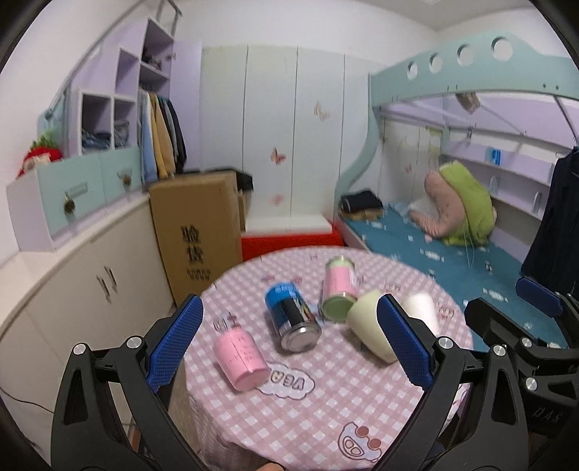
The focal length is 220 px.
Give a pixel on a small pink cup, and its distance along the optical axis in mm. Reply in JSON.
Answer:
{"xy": [239, 355], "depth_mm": 245}

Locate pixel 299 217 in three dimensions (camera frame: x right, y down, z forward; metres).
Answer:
(0.076, -0.128, 1.812)

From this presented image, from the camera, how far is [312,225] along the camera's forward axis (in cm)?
165.5

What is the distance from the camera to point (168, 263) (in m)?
1.14

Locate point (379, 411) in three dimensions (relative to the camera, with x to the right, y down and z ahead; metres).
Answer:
(0.117, 0.235, 0.206)

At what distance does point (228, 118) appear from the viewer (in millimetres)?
1503

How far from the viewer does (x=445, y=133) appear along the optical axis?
5.450 feet

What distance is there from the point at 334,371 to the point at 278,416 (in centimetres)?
10.7

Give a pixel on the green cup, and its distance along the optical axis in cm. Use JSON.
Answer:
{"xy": [368, 330], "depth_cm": 29.3}

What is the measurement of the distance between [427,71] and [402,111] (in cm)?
81.9

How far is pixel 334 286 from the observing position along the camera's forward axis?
382 millimetres

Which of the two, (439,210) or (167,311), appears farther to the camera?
(439,210)

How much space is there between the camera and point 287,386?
0.26 meters

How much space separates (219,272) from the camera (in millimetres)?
1188

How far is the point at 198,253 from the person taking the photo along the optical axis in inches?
44.42

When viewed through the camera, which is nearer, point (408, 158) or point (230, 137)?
point (230, 137)

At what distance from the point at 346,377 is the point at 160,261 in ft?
3.88

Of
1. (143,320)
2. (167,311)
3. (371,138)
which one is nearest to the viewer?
(143,320)

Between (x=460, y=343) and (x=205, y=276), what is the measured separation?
1.21 meters
